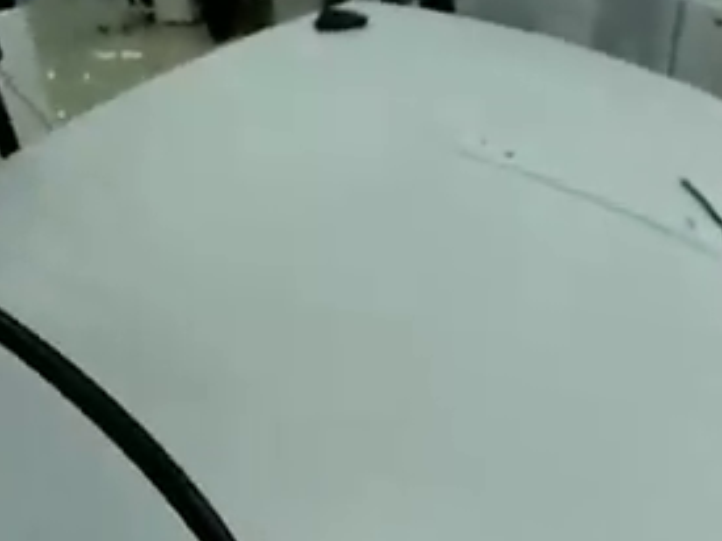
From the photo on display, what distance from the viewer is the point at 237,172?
1.685 feet

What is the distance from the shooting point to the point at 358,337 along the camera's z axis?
349 millimetres

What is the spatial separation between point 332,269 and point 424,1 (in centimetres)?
258.7

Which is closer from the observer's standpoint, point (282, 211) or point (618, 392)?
point (618, 392)

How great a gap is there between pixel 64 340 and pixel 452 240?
0.30 m

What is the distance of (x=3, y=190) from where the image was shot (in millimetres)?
503

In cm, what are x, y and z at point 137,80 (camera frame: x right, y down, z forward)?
(-119.6, -111.4, 283.5)

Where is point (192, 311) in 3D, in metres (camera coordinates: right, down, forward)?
(-0.113, 0.027, 0.362)

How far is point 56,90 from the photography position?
2.85 meters

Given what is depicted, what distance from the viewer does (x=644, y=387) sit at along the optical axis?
12.89 inches

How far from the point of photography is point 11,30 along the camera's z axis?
1.54m

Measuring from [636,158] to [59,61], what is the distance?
3.83 m

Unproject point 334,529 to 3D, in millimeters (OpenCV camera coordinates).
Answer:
(-9, 123, 247)

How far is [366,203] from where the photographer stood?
0.47m

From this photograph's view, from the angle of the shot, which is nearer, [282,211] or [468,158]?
[282,211]

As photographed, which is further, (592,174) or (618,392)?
(592,174)

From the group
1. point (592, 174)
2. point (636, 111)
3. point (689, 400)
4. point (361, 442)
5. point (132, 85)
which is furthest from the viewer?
point (132, 85)

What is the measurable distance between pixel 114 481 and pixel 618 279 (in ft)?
1.26

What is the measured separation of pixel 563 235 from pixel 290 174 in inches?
9.81

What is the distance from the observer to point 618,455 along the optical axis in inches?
11.29

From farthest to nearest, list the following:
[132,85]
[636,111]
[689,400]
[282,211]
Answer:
1. [132,85]
2. [636,111]
3. [282,211]
4. [689,400]

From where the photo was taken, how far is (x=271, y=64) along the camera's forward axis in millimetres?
774

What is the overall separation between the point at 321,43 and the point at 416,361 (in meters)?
0.69
